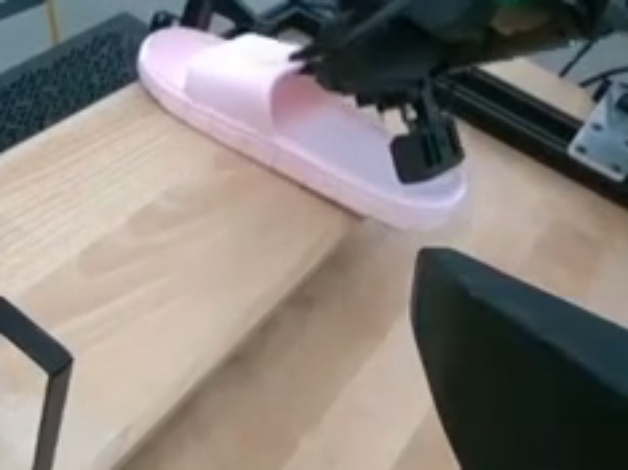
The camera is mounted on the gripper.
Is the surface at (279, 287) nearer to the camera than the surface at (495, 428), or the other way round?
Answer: The surface at (495, 428)
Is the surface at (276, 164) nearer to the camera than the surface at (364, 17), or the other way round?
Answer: The surface at (364, 17)
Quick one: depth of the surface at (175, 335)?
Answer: 0.472 m
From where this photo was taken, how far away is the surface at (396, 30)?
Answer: 0.488 m
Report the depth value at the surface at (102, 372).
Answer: 0.439 m
